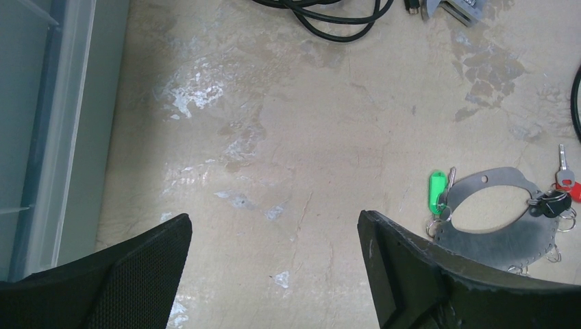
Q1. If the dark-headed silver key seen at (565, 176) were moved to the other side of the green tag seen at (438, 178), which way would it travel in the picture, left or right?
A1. left

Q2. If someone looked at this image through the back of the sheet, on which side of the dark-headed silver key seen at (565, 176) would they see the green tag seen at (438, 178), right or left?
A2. right

